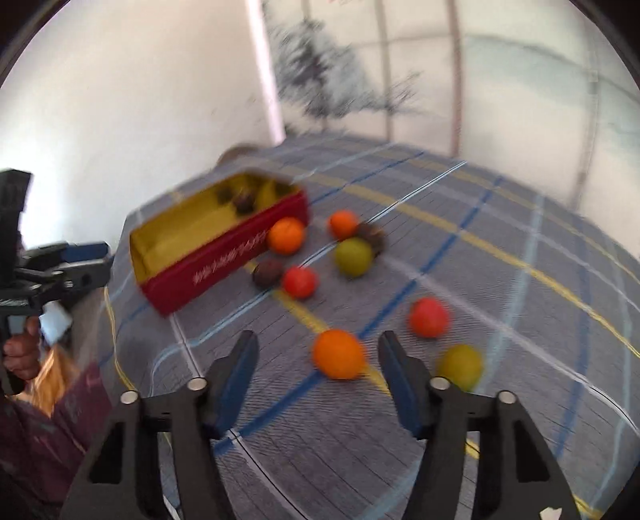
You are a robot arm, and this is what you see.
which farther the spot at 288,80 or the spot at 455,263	spot at 288,80
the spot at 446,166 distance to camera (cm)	46.4
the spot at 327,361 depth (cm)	16.3
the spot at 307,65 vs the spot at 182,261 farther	spot at 307,65
